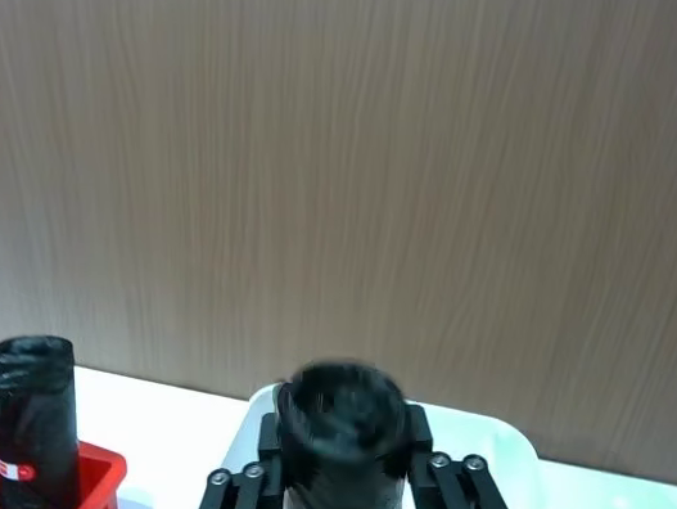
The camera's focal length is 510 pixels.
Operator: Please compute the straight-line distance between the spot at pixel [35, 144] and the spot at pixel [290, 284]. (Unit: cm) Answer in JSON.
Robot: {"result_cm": 26}
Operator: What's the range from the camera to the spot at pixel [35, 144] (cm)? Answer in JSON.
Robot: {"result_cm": 45}
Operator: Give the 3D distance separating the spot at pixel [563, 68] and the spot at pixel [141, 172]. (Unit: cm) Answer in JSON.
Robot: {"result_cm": 34}
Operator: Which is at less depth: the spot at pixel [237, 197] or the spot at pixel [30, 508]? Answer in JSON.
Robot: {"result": "spot at pixel [30, 508]"}
